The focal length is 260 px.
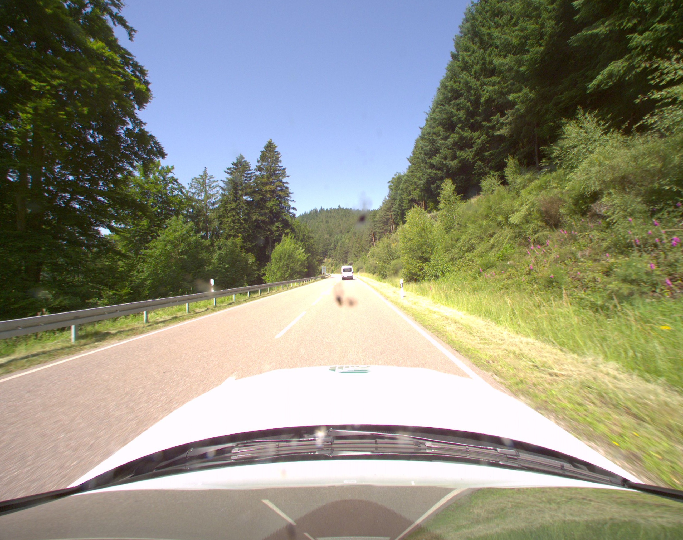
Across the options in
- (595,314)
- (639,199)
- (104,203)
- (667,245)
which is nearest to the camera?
(595,314)

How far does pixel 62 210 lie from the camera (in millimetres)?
13760

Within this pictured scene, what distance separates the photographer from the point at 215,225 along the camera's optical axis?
138ft

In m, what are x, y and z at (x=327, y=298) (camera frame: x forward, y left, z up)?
(14.32, 1.07, -1.68)

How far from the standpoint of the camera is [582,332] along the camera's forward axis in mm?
5499

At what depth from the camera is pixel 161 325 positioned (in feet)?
25.7

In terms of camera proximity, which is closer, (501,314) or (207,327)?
(501,314)

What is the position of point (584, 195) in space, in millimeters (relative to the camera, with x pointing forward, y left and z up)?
(10038, -9352, 2832)

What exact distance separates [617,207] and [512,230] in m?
6.58

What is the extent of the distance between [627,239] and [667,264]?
8.23 feet

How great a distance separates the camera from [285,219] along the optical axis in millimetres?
51416

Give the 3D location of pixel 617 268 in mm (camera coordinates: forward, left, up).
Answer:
(5875, -6244, 5)

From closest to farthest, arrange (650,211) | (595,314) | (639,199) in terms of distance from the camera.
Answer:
1. (595,314)
2. (650,211)
3. (639,199)

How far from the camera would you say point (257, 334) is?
20.8 feet

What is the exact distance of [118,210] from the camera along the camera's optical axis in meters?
18.6

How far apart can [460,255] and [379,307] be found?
917 cm

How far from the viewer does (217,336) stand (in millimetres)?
6279

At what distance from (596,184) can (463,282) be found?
663cm

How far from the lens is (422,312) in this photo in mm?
9238

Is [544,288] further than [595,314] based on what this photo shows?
Yes

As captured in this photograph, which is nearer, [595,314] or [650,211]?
[595,314]

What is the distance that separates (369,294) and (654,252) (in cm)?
1234

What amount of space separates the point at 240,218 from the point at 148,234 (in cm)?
1327
